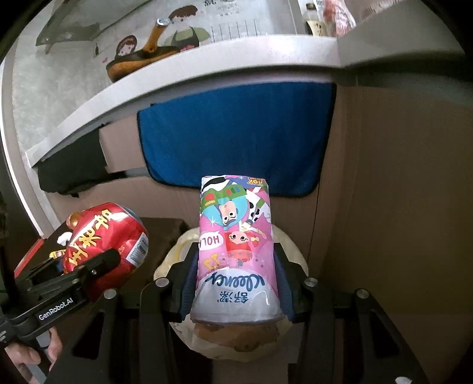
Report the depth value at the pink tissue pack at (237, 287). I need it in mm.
86 millimetres
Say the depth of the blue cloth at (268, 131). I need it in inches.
11.3 inches
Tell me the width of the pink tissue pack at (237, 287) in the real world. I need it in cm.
4.3 centimetres
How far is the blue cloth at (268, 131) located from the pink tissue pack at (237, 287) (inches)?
10.4 inches
